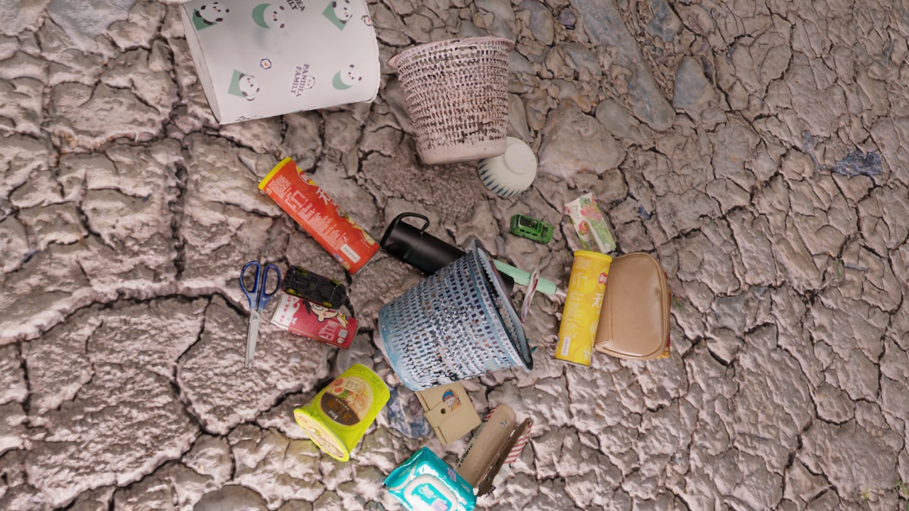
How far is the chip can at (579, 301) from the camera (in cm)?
122.1
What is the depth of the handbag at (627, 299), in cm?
126.1
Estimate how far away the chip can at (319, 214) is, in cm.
107.7
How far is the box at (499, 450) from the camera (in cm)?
112.1
